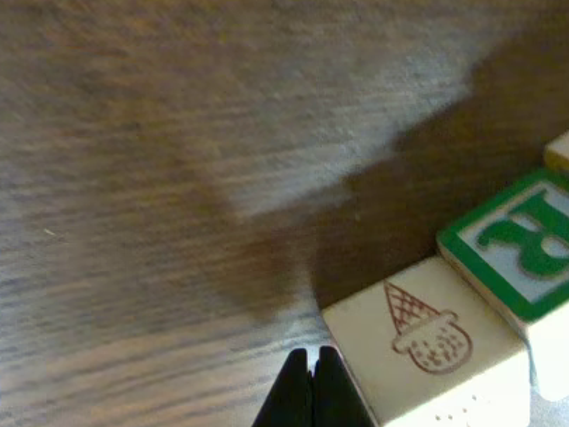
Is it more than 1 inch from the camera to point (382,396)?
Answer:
Yes.
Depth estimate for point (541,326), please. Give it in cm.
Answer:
7.5 centimeters.
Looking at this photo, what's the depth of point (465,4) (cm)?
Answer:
7.4 centimeters.
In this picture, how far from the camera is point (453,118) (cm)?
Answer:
8.5 centimeters.
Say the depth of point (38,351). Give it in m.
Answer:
0.085 meters.
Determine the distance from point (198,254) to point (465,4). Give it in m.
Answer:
0.064 meters.
